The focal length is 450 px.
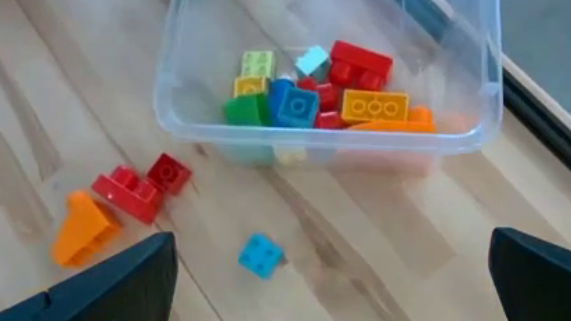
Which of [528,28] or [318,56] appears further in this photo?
[528,28]

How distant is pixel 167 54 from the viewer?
35.0 centimetres

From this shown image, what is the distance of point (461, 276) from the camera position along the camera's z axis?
1.365 feet

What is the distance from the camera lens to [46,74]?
55.1cm

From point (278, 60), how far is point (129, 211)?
0.749 ft

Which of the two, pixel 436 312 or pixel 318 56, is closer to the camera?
pixel 436 312

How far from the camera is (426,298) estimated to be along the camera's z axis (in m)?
0.415

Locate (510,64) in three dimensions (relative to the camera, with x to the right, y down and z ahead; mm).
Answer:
(239, -101, 471)

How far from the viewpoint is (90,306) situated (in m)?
0.070

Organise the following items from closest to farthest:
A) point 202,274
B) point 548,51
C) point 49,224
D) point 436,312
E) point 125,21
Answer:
point 436,312, point 202,274, point 49,224, point 125,21, point 548,51

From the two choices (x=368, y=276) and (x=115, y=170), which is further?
(x=115, y=170)

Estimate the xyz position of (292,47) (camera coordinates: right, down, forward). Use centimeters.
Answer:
(0.9, -12.7, 51.6)

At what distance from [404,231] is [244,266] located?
0.160 metres

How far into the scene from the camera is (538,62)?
4.594 ft

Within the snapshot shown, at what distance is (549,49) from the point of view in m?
1.410

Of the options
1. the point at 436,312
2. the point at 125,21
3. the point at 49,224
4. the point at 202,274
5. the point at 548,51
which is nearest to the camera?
the point at 436,312

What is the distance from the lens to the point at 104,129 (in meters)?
0.517

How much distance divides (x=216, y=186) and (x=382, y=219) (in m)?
0.175

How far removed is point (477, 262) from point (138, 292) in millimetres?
401

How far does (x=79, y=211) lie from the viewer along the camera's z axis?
458 mm

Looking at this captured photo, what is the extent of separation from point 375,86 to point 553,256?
0.383 m

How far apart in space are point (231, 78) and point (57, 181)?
0.225m

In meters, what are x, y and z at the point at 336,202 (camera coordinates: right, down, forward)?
(0.052, 0.043, 0.455)
